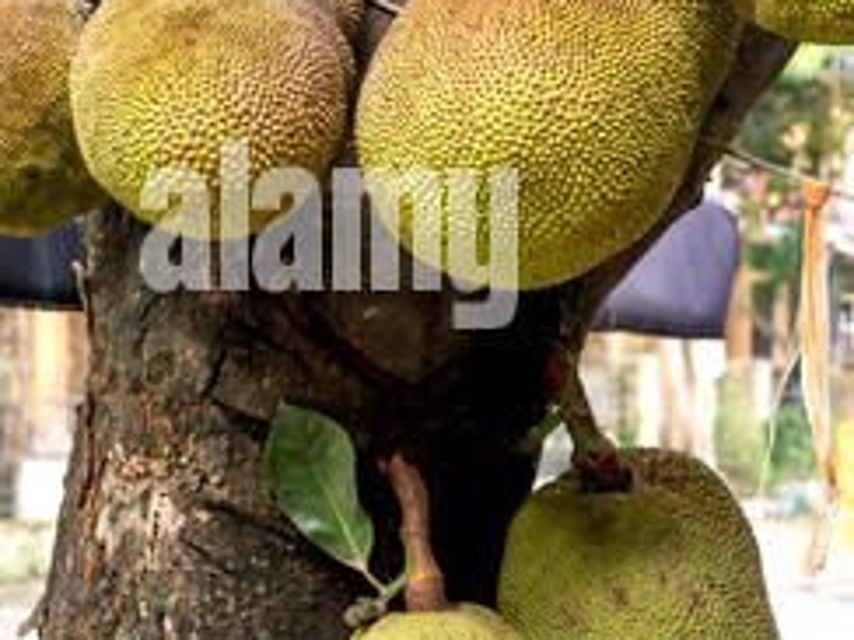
closest to lens, the green foliage at pixel (x=323, y=491) or the jackfruit at pixel (x=544, y=75): The jackfruit
point (x=544, y=173) depth value: 1.51 meters
the jackfruit at pixel (x=544, y=75)–the green foliage at pixel (x=323, y=491) distance: 0.46 meters
farther object (point (x=159, y=47) | point (x=253, y=452)): Point (x=253, y=452)
point (x=383, y=302) range from camera: 1.80 meters
point (x=383, y=302) to point (x=253, y=452) dist: 0.18 meters
